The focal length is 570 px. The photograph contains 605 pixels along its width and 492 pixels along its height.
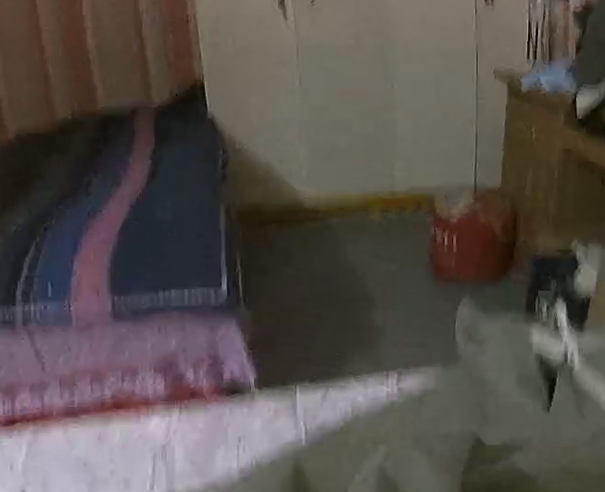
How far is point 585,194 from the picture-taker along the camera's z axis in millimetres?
1702

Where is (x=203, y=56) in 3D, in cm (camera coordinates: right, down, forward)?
(-41.0, -81.6, 231.3)

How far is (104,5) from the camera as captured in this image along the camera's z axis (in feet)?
8.713

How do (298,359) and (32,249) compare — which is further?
(298,359)

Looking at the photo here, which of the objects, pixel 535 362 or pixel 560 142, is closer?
pixel 535 362

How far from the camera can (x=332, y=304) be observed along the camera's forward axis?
6.337 ft

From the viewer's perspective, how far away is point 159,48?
2.803m

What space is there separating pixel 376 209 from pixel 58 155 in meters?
1.422

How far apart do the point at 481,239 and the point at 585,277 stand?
571 mm

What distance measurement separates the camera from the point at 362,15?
2324 millimetres

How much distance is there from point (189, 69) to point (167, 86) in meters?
0.147

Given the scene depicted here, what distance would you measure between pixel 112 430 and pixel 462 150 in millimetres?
2489

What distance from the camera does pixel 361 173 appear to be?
259.7cm

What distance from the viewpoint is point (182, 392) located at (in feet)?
3.936

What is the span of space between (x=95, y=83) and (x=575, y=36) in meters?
2.376

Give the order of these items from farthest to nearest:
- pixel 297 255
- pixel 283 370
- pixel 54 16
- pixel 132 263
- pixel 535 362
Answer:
pixel 54 16
pixel 297 255
pixel 283 370
pixel 132 263
pixel 535 362

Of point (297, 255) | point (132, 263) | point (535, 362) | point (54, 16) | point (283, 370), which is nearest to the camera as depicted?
point (535, 362)

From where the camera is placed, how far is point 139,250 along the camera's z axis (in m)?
1.168

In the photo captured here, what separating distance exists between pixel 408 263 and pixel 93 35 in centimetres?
196.7

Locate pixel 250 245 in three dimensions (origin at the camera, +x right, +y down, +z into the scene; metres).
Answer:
(-0.217, -0.006, 2.417)

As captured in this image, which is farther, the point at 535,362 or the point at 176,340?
the point at 176,340

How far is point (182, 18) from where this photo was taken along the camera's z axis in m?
2.753

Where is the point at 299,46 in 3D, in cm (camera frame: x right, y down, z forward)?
(-1.3, -85.7, 234.5)
